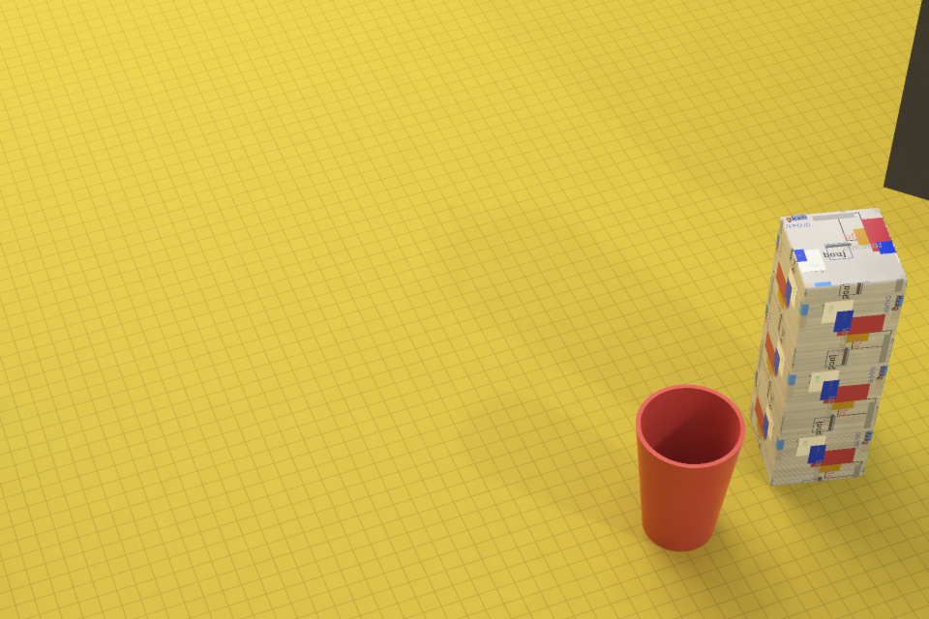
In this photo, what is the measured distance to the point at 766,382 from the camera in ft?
4.399

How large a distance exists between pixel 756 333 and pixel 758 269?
0.066 metres

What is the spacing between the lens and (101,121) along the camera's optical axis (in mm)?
1621

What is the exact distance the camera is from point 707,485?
1.260 meters

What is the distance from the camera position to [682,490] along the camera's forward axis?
126.2 cm

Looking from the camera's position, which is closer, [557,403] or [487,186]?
[557,403]

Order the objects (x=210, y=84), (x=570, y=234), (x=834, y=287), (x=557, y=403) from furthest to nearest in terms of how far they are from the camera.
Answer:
(x=210, y=84) > (x=570, y=234) > (x=557, y=403) > (x=834, y=287)

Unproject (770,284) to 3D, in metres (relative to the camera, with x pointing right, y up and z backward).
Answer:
(0.201, 0.016, -1.304)

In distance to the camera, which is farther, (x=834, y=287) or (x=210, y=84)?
(x=210, y=84)

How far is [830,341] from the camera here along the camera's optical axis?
1.257 metres

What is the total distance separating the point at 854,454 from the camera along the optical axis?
1.344 metres

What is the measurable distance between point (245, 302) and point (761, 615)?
45.2 centimetres

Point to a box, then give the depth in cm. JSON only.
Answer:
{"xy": [825, 344], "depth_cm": 125.8}

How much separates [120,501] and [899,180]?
577 millimetres

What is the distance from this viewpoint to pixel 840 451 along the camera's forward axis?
52.76 inches

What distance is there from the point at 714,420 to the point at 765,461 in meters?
0.089

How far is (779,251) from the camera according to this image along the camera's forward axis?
1.274 metres

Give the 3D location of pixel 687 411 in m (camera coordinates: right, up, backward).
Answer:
(0.146, -0.067, -1.300)
